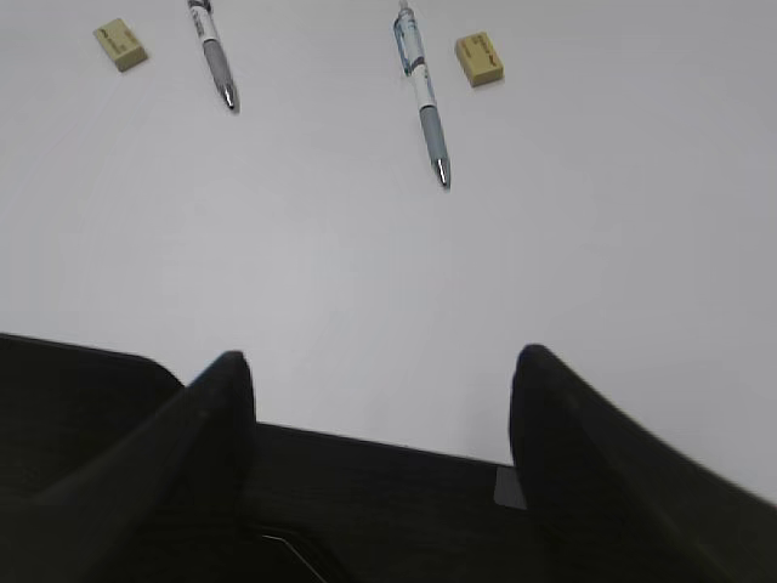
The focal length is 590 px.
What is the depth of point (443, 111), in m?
0.380
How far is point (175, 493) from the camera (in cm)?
7.9
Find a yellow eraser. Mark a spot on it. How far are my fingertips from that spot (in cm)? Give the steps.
Where the fingertips would meet: pixel (384, 394), depth: about 12.1 cm
Yellow eraser: pixel (476, 54), depth: about 38.4 cm
Forward = object depth - fingertip depth = 38.4 - 12.1 = 26.3 cm
Right of the fingertips: about 5.6 cm
Down from the fingertips: about -16.4 cm
Straight-line distance = sqrt(forward^2 + right^2 + down^2) = sqrt(26.3^2 + 5.6^2 + (-16.4)^2) = 31.5 cm
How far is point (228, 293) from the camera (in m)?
0.338
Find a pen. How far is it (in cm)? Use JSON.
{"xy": [406, 29], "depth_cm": 39.7}
